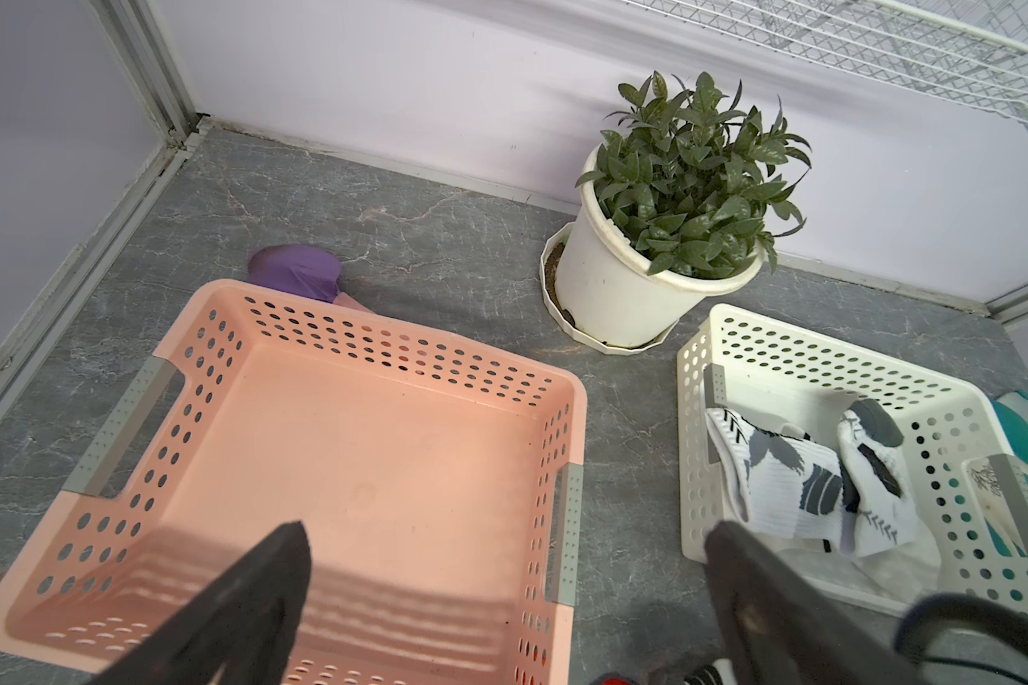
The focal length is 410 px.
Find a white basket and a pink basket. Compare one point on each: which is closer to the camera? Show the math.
White basket: pixel (795, 374), depth ~ 44.9 cm
Pink basket: pixel (354, 422), depth ~ 35.2 cm
Depths: 35.2 < 44.9
Closer: pink basket
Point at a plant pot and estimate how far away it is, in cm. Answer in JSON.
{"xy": [621, 303], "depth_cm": 36.9}
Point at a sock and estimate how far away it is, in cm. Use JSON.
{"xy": [885, 521], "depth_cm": 37.0}
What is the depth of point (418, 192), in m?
0.49
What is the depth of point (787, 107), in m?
0.43
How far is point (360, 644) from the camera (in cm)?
28.3
